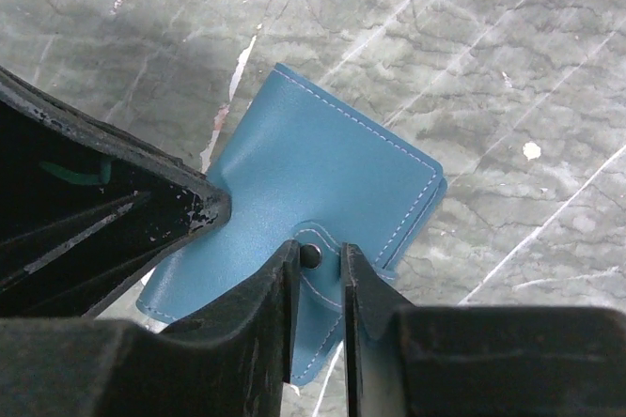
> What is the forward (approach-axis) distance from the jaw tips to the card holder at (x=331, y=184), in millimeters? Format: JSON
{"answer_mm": 20}
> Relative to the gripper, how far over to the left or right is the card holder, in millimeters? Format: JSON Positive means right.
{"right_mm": 3}
